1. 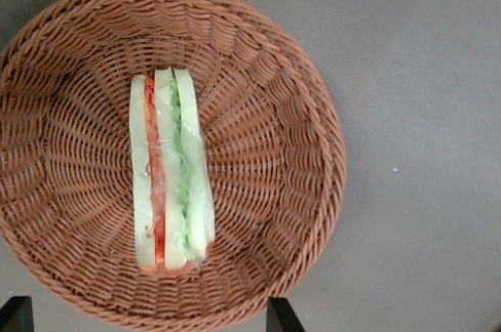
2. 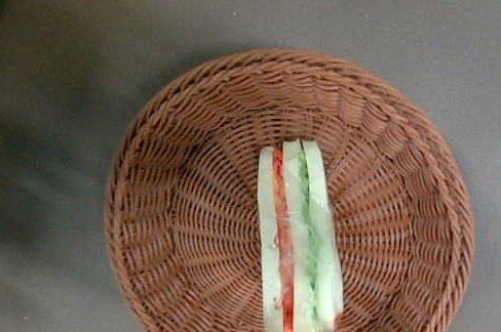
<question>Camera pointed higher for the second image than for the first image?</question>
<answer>Yes.</answer>
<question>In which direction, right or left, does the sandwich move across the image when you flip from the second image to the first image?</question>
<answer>Left.</answer>
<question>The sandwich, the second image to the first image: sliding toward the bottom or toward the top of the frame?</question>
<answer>Toward the top.</answer>
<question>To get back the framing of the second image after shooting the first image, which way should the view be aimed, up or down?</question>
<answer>Up.</answer>
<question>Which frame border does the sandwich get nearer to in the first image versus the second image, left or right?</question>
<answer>Left.</answer>
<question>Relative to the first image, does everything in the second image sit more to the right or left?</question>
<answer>Right.</answer>
